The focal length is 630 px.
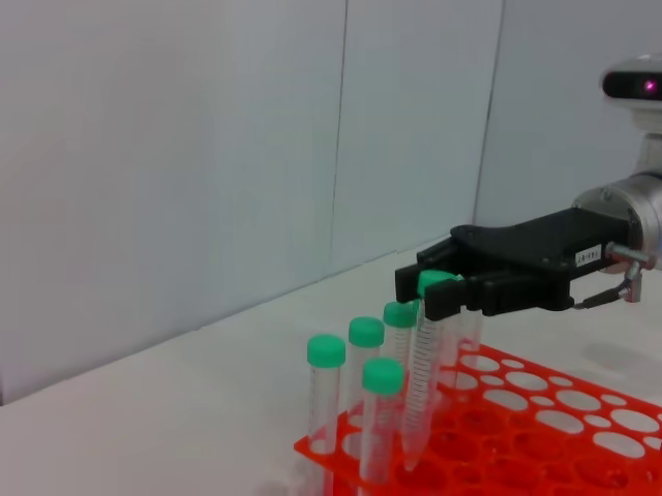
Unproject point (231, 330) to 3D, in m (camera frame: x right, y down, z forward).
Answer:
(-0.089, 0.076, 0.604)

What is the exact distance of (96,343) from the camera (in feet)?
1.71

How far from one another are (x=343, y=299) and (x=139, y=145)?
11.71 inches

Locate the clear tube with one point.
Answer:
(423, 366)

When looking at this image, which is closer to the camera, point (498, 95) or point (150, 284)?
point (150, 284)

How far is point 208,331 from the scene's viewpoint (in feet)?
1.96

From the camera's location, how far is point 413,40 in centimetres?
74.7

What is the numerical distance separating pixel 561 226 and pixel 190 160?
12.07 inches

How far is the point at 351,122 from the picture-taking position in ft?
2.29

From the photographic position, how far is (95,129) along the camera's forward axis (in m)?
0.46

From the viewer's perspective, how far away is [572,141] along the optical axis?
0.90m

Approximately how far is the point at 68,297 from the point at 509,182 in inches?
27.44

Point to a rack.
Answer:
(517,414)

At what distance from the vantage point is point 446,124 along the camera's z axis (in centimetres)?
86.8

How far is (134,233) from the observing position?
519mm

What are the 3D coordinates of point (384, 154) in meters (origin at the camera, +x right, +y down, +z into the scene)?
(0.074, -0.118, 0.770)

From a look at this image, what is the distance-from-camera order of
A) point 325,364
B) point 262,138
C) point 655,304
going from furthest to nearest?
point 655,304 → point 262,138 → point 325,364

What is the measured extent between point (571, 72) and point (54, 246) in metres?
0.72

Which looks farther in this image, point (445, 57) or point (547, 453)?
point (445, 57)
